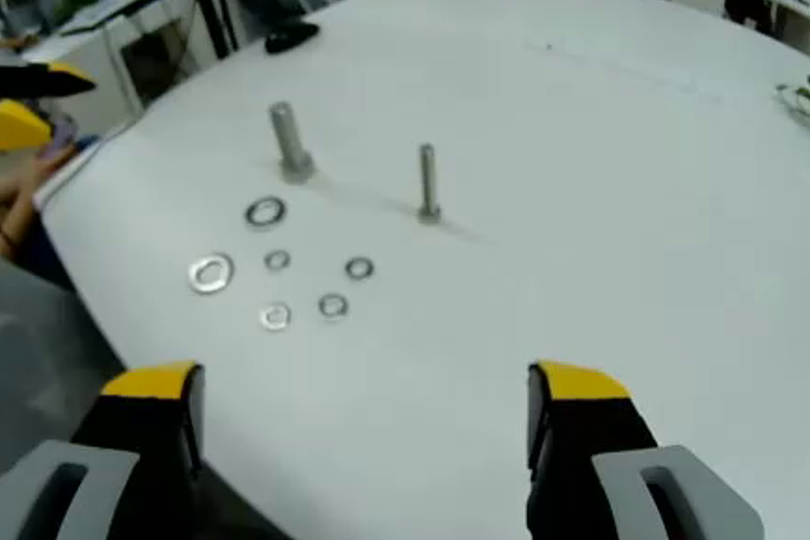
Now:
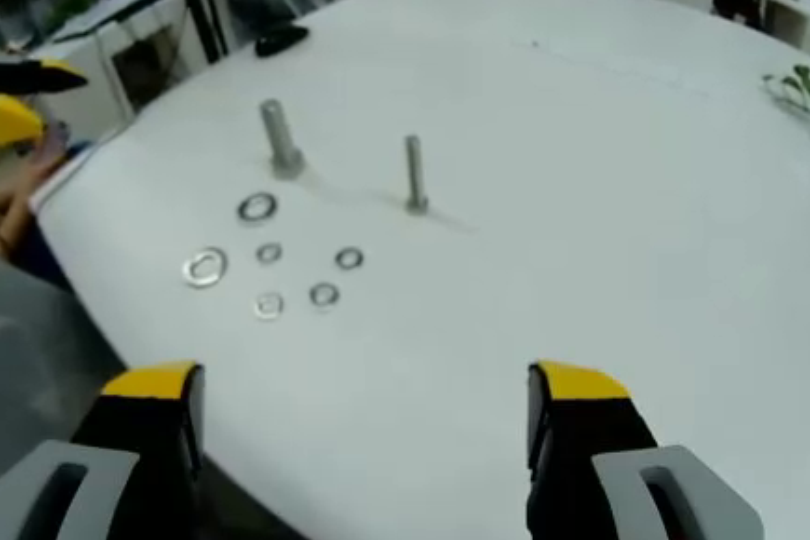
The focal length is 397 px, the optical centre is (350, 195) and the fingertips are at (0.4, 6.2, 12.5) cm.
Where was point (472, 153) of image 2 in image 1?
[485, 160]
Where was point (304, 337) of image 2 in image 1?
[311, 347]
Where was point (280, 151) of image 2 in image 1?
[289, 155]
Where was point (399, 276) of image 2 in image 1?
[409, 286]
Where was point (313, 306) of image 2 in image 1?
[322, 316]
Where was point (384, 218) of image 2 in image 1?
[395, 227]
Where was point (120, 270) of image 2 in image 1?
[124, 272]
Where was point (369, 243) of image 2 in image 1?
[380, 252]
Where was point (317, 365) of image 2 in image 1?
[324, 378]
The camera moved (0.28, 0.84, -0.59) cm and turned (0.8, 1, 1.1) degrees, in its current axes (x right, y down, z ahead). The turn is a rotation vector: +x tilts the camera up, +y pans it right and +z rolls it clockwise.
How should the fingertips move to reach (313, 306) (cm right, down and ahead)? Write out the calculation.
Same point in image 1: (322, 316)
Lens distortion: small
Without the rotation = (322, 316) rotated by (-0.8, -1, -1.1) degrees = (317, 323)
Parallax in y = 323 - 306 = 17 px
Pixels from centre = 323 - 195 = 128 px
Depth = (focal length * move down - pixels from centre * move ahead) / parallax = (397 * 0.84 - 128 * (-0.59)) / 17 = (333.48 - (-75.52)) / 17 = 409 / 17 = 24.1 cm
Right of the camera ~ -2.3 cm
Down from the camera ~ 6.9 cm
From the fingertips = (right, down, depth) - fingertips = (-2.3, 6.9, 24.1) - (0.4, 6.2, 12.5) = (-2.7, 0.7, 11.6) cm
Would the fingertips close on that exact spot? no
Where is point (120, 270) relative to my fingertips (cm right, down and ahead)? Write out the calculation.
Same point in image 1: (124, 272)
Lens distortion: significant, but it mostly cancels in the depth
Without the rotation = (124, 272) rotated by (-0.8, -1, -1.1) degrees = (116, 283)
Parallax in y = 283 - 270 = 13 px
Pixels from centre = 283 - 195 = 88 px
Depth = (focal length * move down - pixels from centre * move ahead) / parallax = (397 * 0.84 - 88 * (-0.59)) / 13 = (333.48 - (-51.92)) / 13 = 385.4 / 13 = 29.6 cm
Right of the camera ~ -19.8 cm
Down from the camera ~ 6.5 cm
From the fingertips = (right, down, depth) - fingertips = (-19.8, 6.5, 29.6) - (0.4, 6.2, 12.5) = (-20.2, 0.3, 17.1) cm
Would the fingertips close on that exact spot? no
